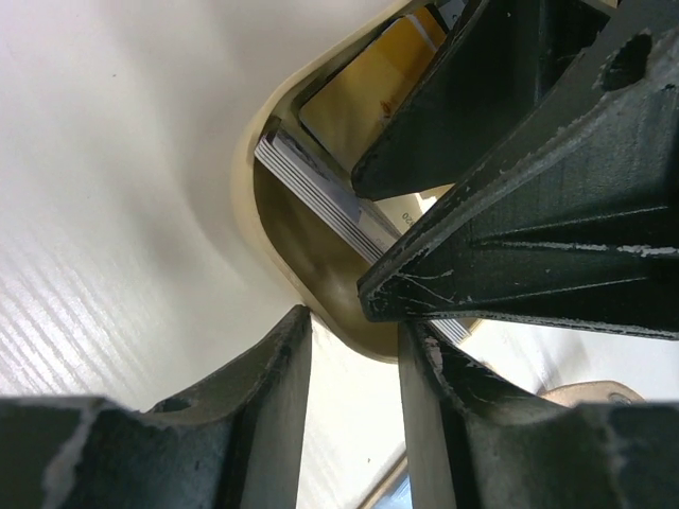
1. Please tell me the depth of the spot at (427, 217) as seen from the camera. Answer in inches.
4.1 in
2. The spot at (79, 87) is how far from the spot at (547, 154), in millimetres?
138 mm
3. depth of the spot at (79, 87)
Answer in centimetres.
14.4 cm
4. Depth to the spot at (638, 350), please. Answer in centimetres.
25.5 cm
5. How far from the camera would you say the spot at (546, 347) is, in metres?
0.227 m
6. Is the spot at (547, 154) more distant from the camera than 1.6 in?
yep
